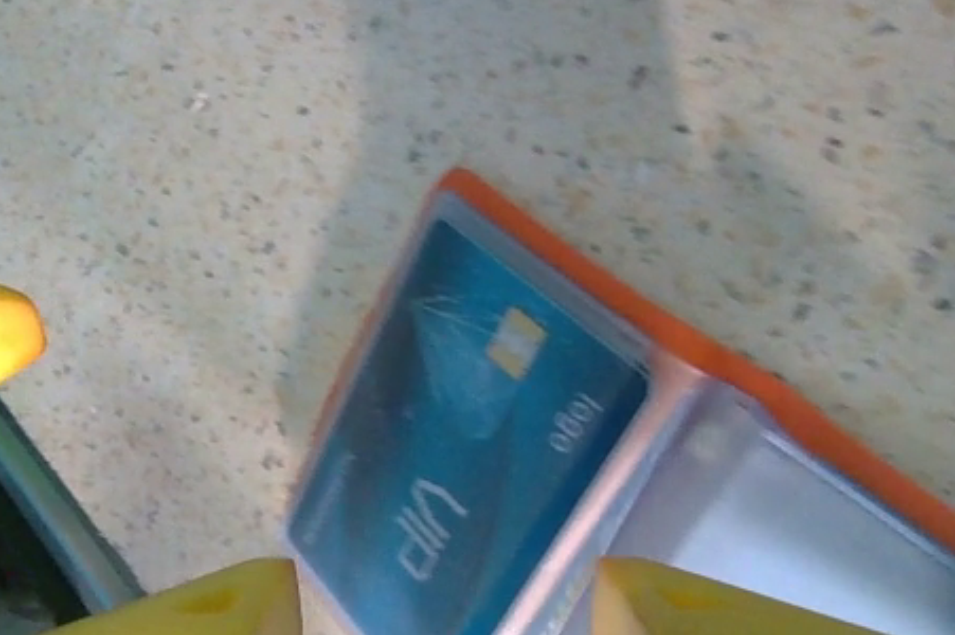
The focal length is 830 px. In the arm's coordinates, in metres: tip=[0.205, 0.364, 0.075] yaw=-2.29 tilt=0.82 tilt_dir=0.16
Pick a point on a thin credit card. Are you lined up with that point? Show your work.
Thin credit card: at (494, 394)
Where the gripper would land if it went straight down: (649, 511)
Error right in the image ≈ -0.030 m
Error up in the image ≈ 0.018 m
Image right, in the arm's axes = (cos(yaw), sin(yaw)) = (cos(-2.29), sin(-2.29)) = (-0.659, -0.752)
Image up, in the arm's axes = (-sin(yaw), cos(yaw)) = (0.752, -0.659)
Move = error right × image right + error up × image up = -0.030 × (-0.659, -0.752) + 0.018 × (0.752, -0.659) = (0.033, 0.011) m
New position = tip + move = (0.205, 0.364) + (0.033, 0.011) = (0.238, 0.375) m
Length of the move = √(0.033² + 0.011²) = 0.035 m
Lined up (within 0.02 m)? 0.035 ≥ 0.02, so no
